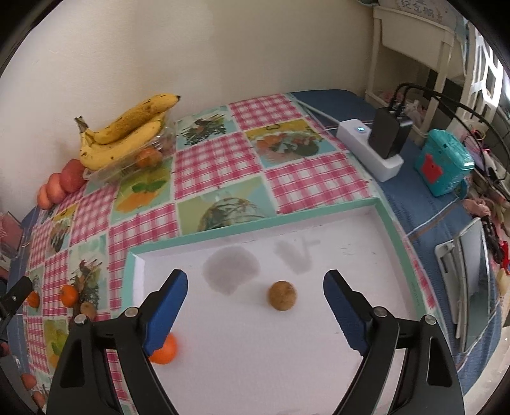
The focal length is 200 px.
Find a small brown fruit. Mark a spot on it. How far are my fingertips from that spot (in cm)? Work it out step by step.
Where the fingertips would meet: at (255, 273), depth ≈ 12.9 cm
Small brown fruit: at (282, 295), depth ≈ 15.7 cm
Forward = object depth − fingertip depth = 15.7 − 12.9 = 2.8 cm
Right of the fingertips ≈ 2.3 cm
Down from the fingertips ≈ 2.9 cm
Straight-line distance = √(forward² + right² + down²) = √(2.8² + 2.3² + 2.9²) = 4.6 cm
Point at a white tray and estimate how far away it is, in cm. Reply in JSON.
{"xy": [255, 223], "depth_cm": 19.4}
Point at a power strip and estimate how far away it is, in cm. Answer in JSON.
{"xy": [370, 150], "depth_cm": 23.3}
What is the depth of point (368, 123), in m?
0.312
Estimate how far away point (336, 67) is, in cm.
35.1
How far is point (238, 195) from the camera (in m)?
0.241
